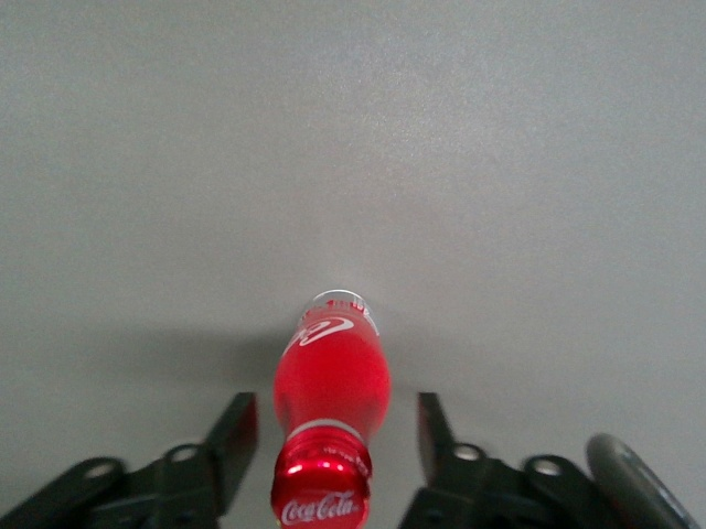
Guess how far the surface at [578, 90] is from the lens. The depth is 27.7 cm.
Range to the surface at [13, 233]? 27.0 cm.
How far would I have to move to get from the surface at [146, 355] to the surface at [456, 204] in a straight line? Around 23.1 cm, point to point.
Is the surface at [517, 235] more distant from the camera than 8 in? yes
